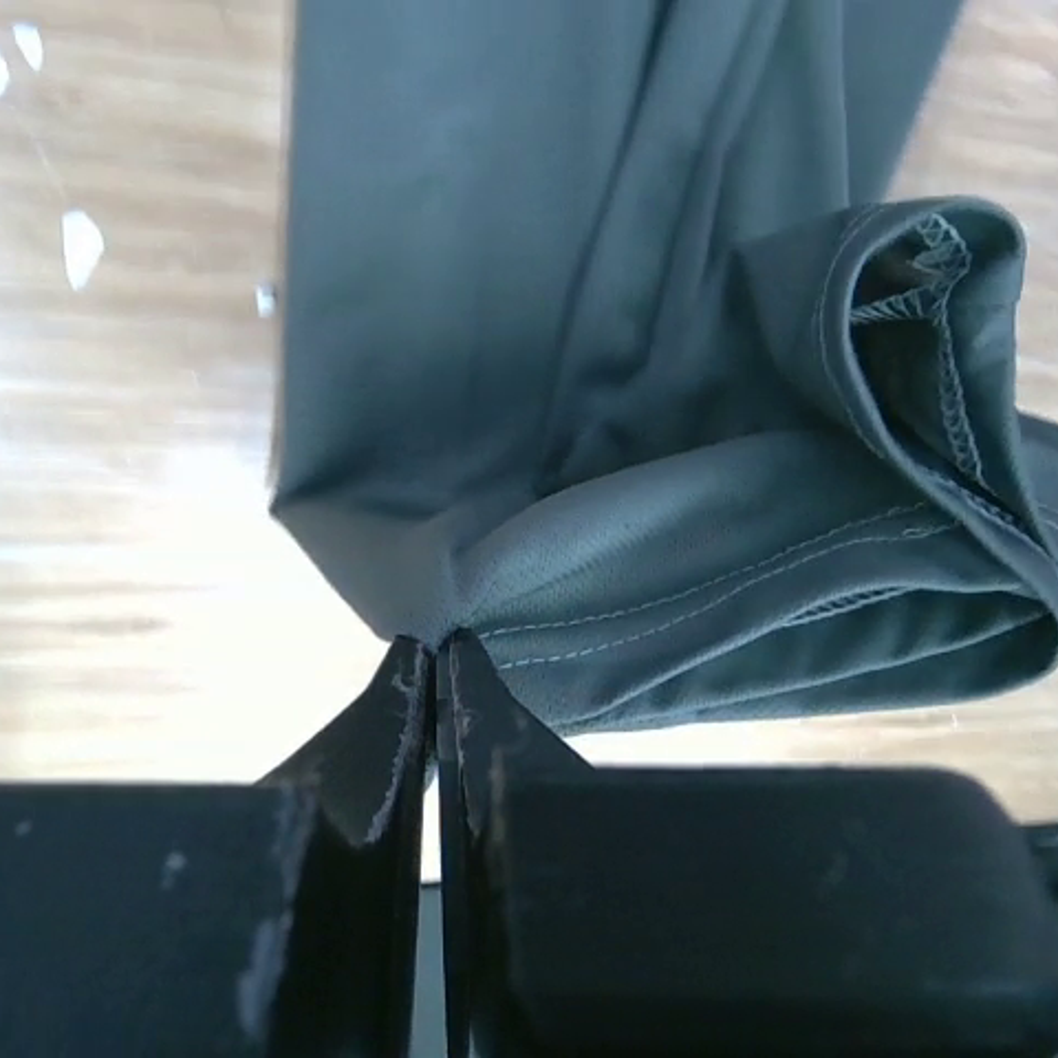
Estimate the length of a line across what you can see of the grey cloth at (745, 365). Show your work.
Actual span ≈ 17.0 cm
Edges: (285, 365), (1012, 365)
Apparent span = 1012 - 285 = 727 px
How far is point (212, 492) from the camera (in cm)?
24.9
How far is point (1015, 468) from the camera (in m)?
0.157
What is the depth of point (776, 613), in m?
0.158
